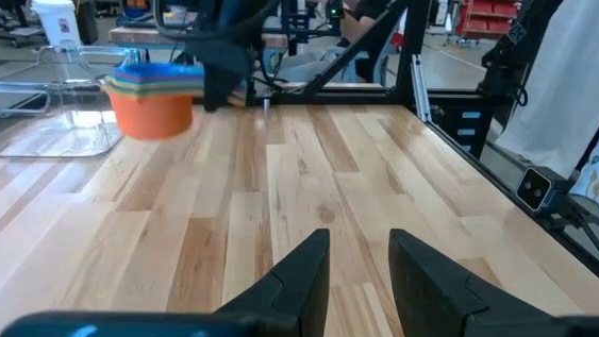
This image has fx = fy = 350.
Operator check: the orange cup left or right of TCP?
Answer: left
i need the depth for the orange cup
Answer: 14.5 inches
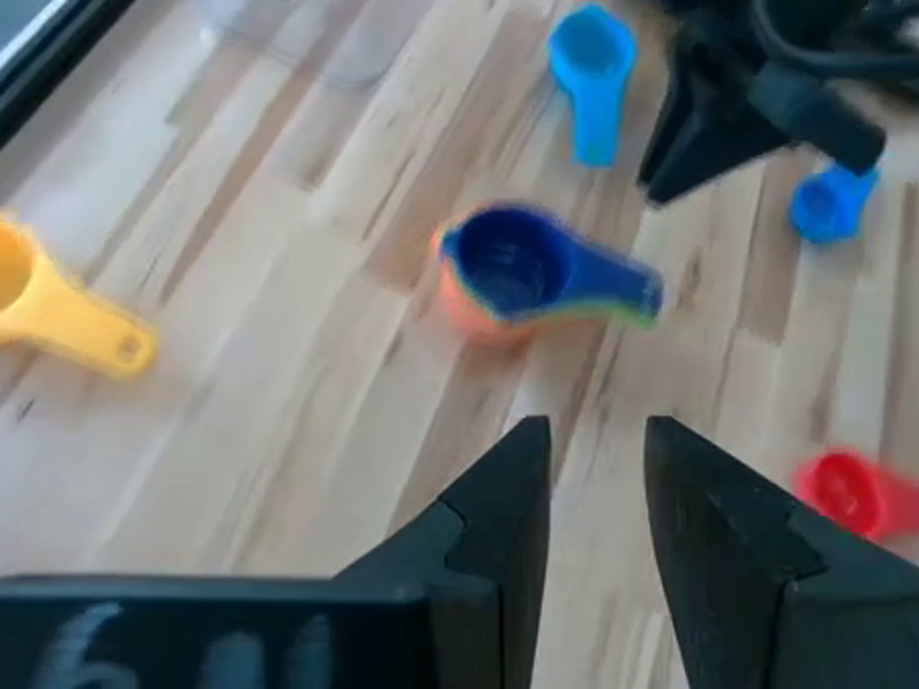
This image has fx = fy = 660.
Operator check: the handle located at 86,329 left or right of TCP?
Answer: left
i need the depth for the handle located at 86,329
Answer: 14.1 inches
